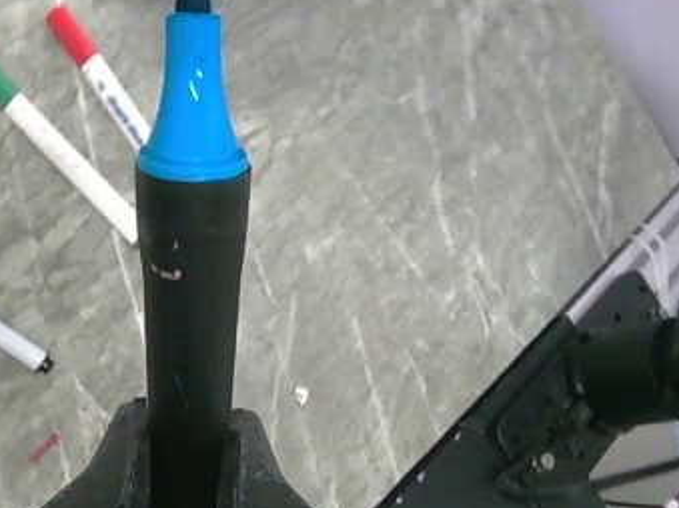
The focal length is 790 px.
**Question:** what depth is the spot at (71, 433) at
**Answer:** 33.0 centimetres

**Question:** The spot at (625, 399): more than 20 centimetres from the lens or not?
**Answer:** yep

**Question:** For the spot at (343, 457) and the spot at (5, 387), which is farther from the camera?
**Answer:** the spot at (343, 457)

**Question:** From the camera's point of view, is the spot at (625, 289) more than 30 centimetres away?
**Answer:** yep

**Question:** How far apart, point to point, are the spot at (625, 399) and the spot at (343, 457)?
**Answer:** 18.5 centimetres

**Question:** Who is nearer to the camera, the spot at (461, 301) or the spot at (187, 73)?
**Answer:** the spot at (187, 73)

